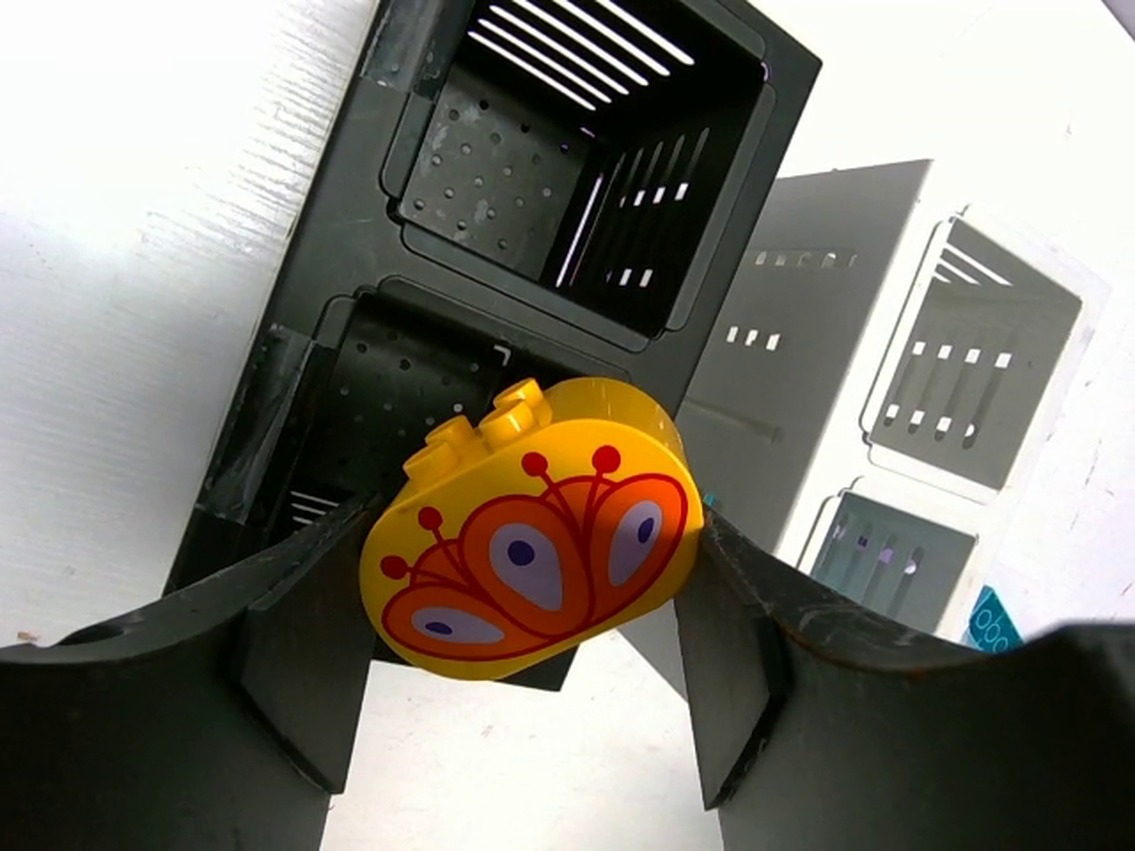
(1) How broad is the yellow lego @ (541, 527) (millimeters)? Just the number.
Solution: 64
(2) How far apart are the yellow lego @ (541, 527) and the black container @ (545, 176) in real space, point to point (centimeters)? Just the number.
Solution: 18.6
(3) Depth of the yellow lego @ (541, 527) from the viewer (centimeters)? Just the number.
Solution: 12.6
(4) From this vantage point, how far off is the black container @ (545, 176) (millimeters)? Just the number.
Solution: 271
